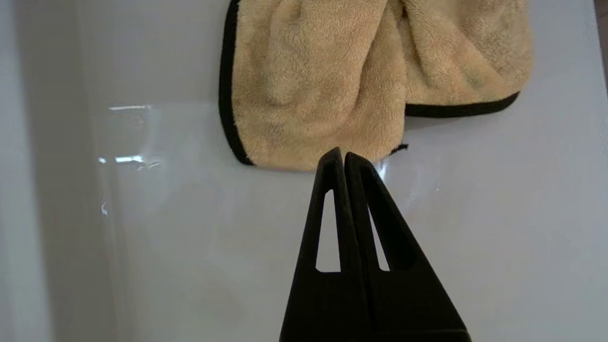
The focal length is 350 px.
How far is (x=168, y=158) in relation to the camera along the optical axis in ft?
0.683

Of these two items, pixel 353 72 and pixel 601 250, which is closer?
pixel 353 72

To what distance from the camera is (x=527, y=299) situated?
0.737ft

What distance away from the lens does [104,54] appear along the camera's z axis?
20.9 cm

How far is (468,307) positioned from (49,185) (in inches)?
9.75

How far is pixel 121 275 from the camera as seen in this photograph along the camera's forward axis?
201 mm

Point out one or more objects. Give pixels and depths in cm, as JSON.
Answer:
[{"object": "crumpled mustard-yellow microfibre towel", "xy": [364, 70], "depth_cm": 19.3}]

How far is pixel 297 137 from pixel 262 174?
3.6cm

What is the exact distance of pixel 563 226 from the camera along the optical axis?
9.12 inches

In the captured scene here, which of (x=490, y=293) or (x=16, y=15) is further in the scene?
(x=490, y=293)

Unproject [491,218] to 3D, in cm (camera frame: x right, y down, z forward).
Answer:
(12.5, 3.2, 22.7)

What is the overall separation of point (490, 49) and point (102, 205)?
0.235 m

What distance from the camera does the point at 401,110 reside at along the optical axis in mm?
193

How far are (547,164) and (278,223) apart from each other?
189 mm

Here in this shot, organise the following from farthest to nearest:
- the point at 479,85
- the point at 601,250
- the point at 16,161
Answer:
the point at 601,250
the point at 479,85
the point at 16,161

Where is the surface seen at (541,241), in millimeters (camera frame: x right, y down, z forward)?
(161, 48, 229)

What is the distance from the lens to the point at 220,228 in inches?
8.20

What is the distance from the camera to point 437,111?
20.8 centimetres
